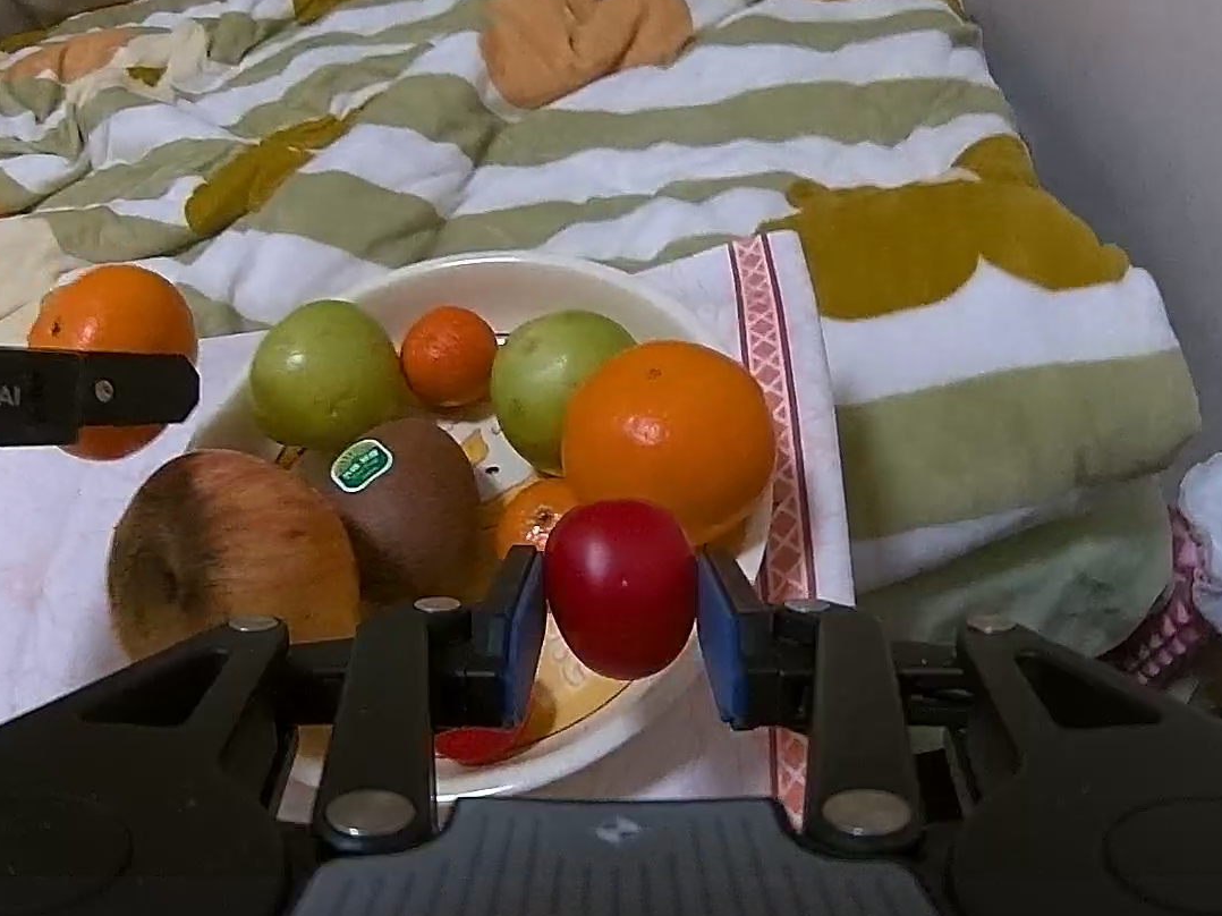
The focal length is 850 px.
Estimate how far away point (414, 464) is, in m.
0.248
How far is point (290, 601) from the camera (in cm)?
18.2
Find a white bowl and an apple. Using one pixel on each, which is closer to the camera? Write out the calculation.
White bowl: at (505, 286), depth ≈ 31.9 cm
Apple: at (618, 558), depth ≈ 13.7 cm
Comparison: 13.7 < 31.9
Closer to the camera: apple
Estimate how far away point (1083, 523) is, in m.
0.472
